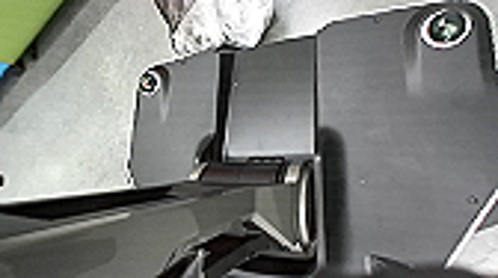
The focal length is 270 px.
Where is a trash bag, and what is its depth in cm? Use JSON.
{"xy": [208, 22], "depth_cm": 66.7}
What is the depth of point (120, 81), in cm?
106.1
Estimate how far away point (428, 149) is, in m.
0.354
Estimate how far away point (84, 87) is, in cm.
116.0
